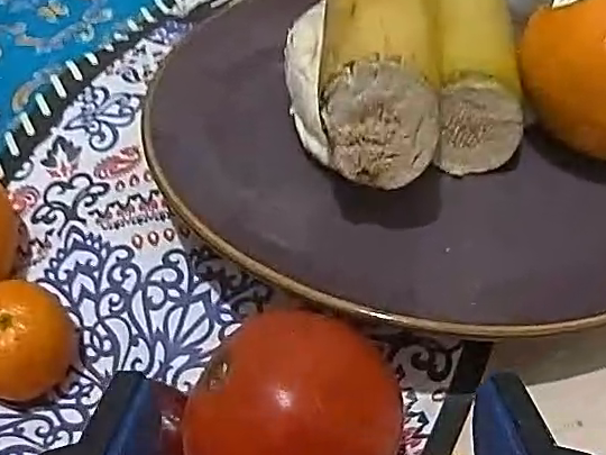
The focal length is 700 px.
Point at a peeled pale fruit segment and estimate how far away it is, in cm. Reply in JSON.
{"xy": [378, 47], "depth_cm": 17.3}
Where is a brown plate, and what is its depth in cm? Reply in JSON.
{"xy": [559, 240], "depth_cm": 19.5}
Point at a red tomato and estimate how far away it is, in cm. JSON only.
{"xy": [291, 418], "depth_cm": 13.3}
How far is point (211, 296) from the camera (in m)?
0.197
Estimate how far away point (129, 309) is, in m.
0.195
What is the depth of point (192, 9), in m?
0.293
